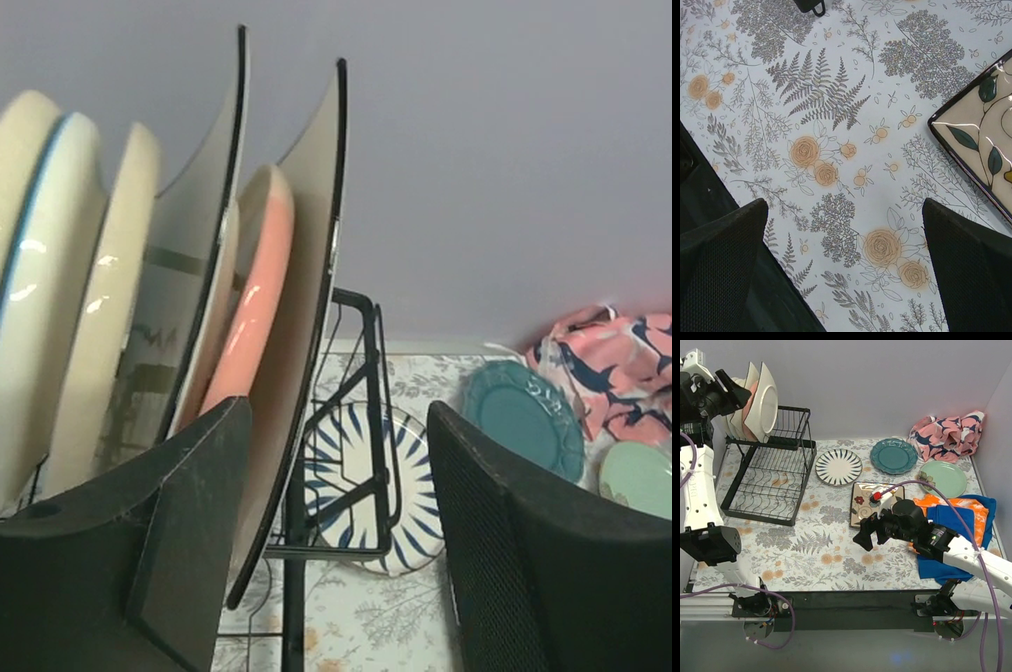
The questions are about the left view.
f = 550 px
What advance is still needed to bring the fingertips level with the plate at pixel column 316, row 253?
0.077 m or so.

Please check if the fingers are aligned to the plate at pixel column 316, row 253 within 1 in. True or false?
True.

